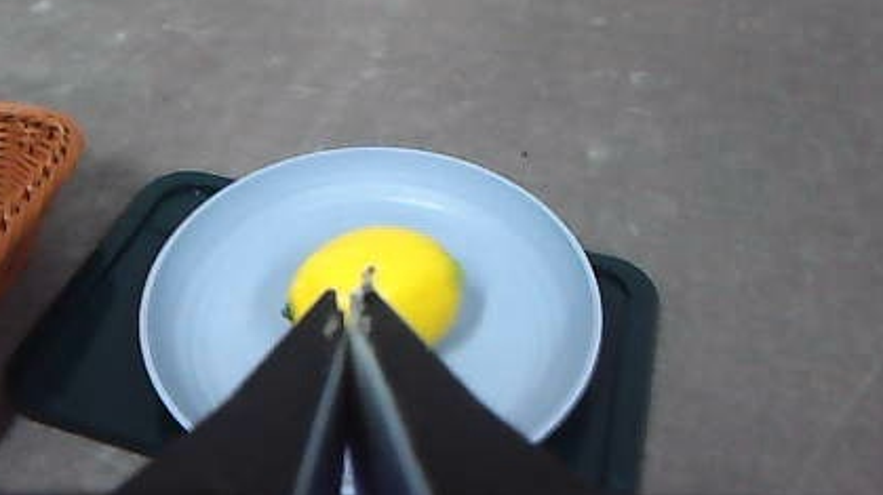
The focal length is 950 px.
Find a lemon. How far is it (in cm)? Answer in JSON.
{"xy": [418, 276], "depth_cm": 38.8}
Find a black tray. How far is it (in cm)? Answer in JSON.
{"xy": [74, 375], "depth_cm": 41.8}
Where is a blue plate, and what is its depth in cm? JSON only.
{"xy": [521, 346], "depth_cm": 41.5}
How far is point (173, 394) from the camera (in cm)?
38.0
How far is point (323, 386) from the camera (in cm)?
10.1
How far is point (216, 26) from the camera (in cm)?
67.1
